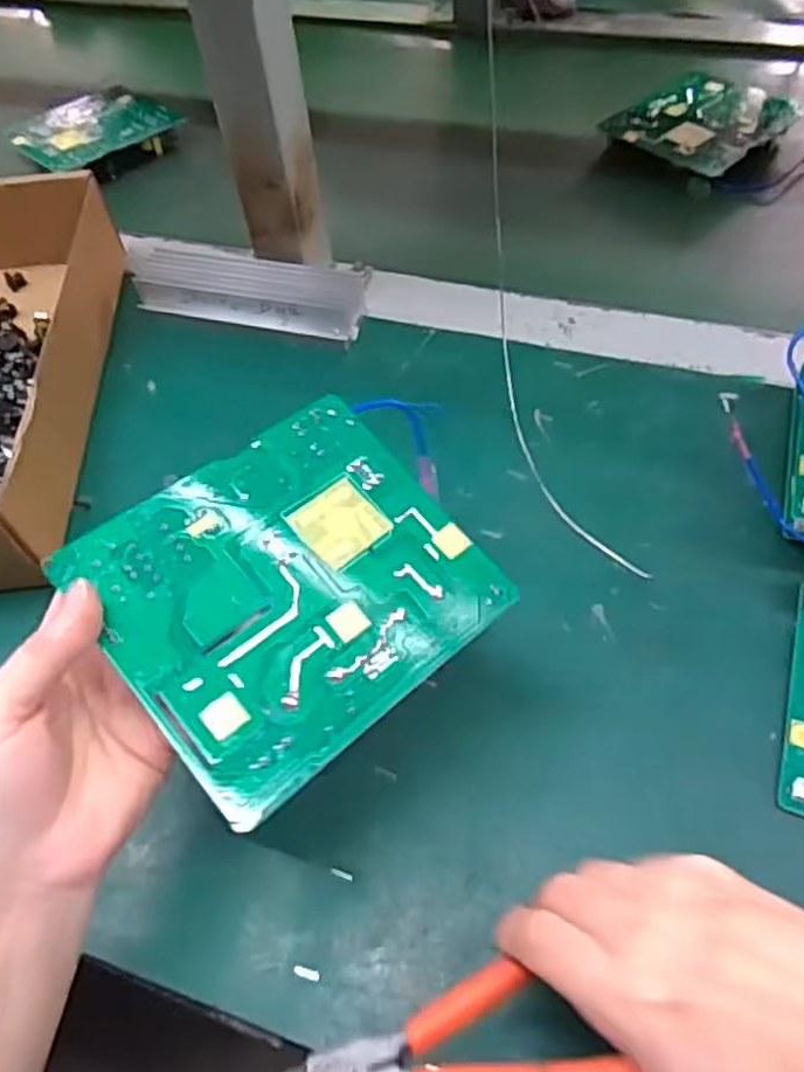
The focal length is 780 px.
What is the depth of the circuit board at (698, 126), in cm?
62.9
